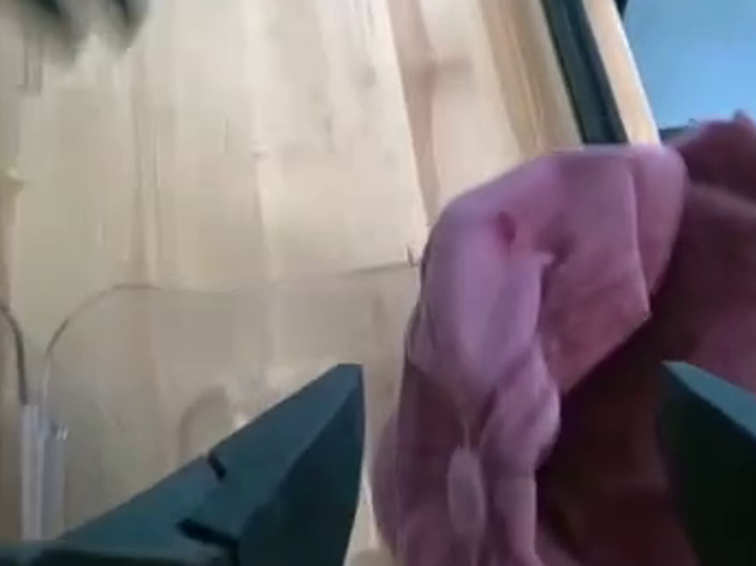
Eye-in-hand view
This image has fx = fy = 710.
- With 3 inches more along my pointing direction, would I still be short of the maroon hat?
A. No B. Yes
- B
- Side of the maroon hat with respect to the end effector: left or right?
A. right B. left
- A
